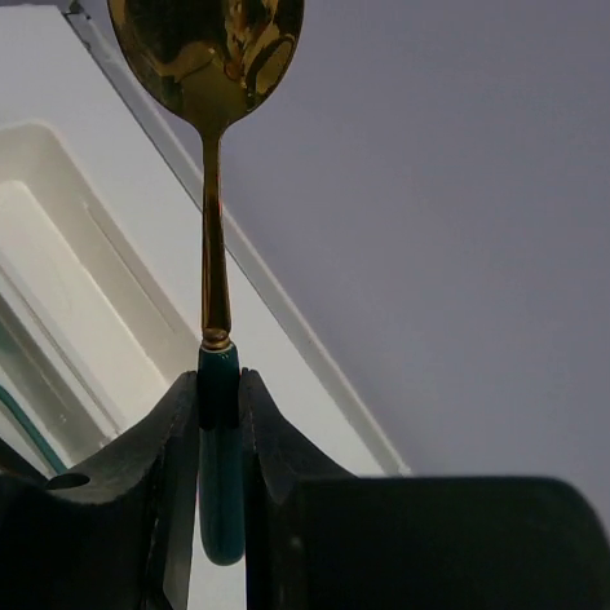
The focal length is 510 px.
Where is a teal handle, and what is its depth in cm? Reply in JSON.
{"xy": [217, 378], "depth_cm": 13.1}
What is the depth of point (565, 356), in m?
0.426
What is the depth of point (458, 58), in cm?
37.3
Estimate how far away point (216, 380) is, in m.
0.131
